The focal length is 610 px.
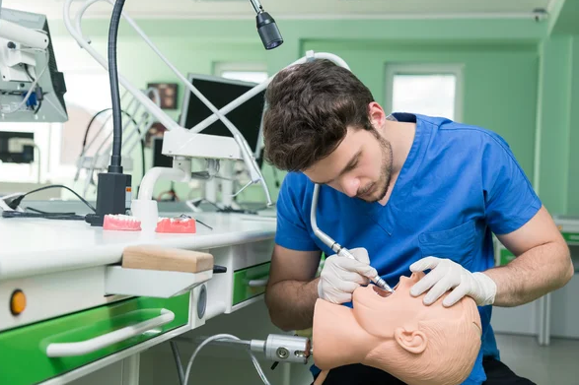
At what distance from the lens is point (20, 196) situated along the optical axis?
64.9 inches

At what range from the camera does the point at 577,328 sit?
4.43 metres

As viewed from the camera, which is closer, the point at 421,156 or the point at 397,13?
the point at 421,156

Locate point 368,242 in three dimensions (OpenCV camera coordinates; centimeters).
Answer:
(18, 11, 137)

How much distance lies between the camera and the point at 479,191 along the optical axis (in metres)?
1.31

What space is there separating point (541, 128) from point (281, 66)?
252cm

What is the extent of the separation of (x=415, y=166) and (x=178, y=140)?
58cm

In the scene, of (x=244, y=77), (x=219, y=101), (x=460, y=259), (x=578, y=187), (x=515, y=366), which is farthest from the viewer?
(x=244, y=77)

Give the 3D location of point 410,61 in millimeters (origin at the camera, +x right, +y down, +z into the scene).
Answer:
(1256, -1358, 6347)

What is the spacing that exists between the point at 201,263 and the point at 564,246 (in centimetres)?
88

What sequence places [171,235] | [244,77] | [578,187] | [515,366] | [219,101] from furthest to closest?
1. [244,77]
2. [578,187]
3. [515,366]
4. [219,101]
5. [171,235]

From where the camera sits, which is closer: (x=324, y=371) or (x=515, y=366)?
(x=324, y=371)

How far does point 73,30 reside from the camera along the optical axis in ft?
5.16

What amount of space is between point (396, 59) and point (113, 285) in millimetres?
5858

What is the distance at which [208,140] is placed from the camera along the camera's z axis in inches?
60.5

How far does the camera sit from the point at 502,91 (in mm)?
6166

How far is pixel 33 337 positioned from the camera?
2.34ft

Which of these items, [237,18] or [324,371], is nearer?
[324,371]

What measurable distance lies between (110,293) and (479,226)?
856 millimetres

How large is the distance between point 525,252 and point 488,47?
5314 mm

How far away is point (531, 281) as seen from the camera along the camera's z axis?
126cm

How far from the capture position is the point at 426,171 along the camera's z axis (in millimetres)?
1342

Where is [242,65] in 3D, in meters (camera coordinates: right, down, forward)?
(-0.54, -1.44, 6.94)
